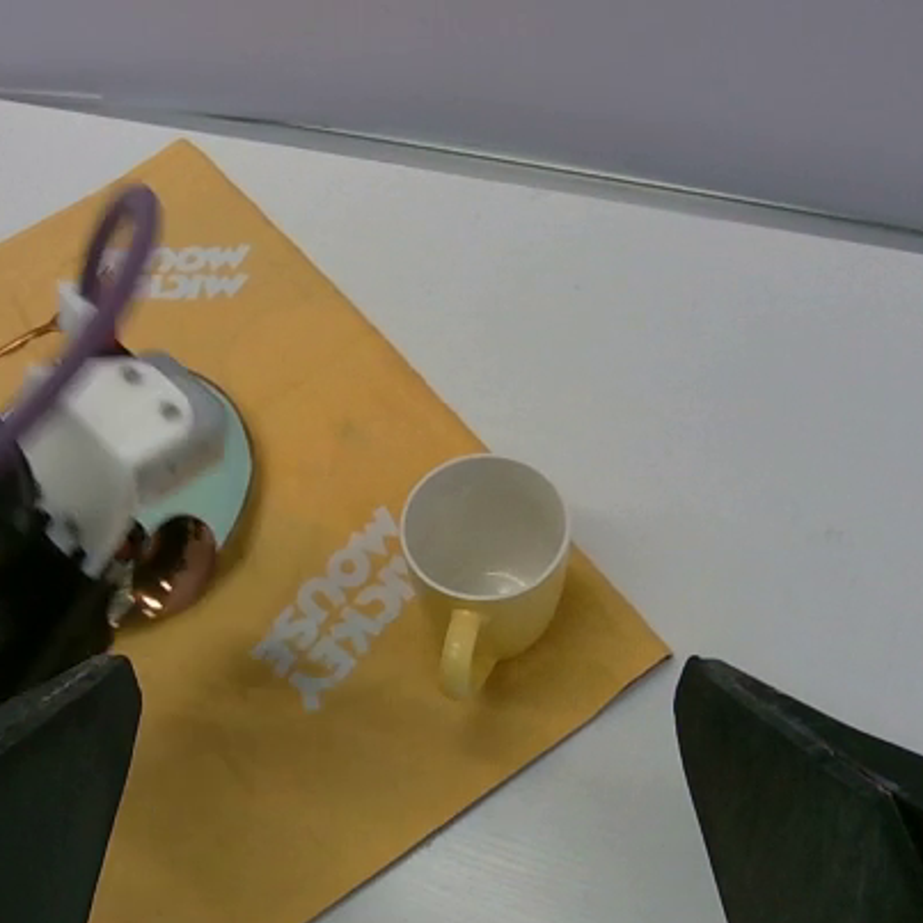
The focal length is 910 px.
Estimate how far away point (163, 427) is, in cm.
31.1
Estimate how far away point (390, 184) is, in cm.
69.8
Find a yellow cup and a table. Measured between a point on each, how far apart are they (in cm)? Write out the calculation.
Yellow cup: pixel (491, 562), depth ≈ 50.8 cm
Table: pixel (866, 413), depth ≈ 54.4 cm
Gap across the image ≈ 24.9 cm
Depth gap = 54.4 - 50.8 = 3.6 cm
Total distance = √(gap across the image² + depth gap²) = √(24.9² + 3.6²) = 25.2 cm
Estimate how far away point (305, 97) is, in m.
0.732
